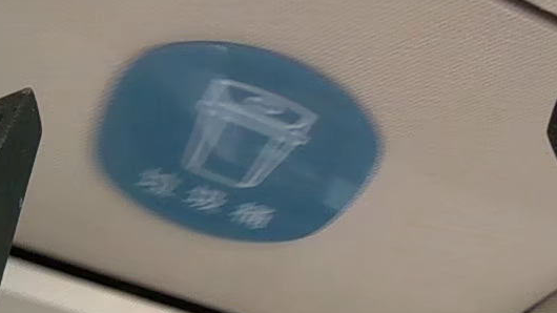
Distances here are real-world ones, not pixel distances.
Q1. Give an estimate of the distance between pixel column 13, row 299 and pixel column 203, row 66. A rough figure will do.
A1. roughly 131 mm

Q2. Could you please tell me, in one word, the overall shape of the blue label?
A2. Oval

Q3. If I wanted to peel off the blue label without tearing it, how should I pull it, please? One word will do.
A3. Slowly

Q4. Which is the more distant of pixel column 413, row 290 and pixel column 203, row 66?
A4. pixel column 413, row 290

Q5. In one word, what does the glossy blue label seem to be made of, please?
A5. Plastic

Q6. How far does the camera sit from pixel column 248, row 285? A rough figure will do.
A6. roughly 278 mm

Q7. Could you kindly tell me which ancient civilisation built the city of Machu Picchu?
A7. Machu Picchu was built by the Inca.

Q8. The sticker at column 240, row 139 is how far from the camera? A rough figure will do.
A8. roughly 224 mm

